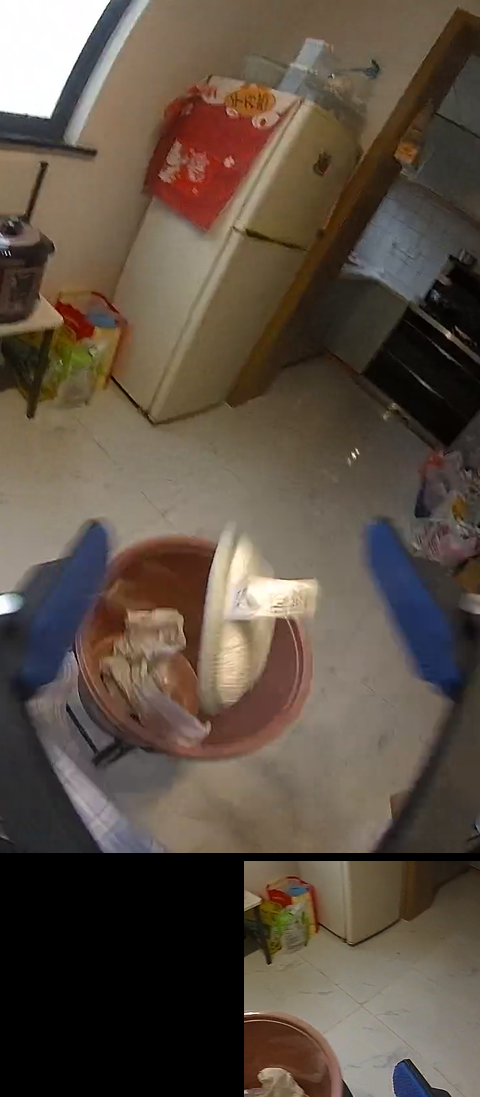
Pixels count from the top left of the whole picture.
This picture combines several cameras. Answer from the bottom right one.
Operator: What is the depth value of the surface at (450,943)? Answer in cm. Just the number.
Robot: 170.8
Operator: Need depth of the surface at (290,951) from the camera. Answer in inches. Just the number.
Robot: 61.8
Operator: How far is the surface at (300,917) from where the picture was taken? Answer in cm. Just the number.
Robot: 149.5
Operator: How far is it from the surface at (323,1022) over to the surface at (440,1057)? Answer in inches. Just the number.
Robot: 22.9
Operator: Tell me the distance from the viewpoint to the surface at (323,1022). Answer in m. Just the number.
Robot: 1.229
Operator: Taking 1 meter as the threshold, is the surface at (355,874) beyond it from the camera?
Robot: yes
